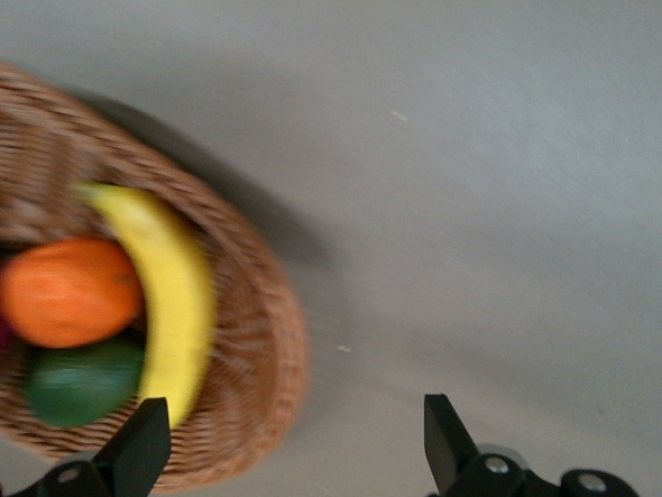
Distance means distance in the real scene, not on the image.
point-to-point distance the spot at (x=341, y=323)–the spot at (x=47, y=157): 24cm.
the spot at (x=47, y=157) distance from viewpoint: 29cm.
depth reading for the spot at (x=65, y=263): 26cm.
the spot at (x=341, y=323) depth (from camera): 34cm.
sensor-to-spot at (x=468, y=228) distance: 31cm.
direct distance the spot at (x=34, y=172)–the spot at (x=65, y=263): 9cm.
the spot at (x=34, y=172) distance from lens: 30cm.
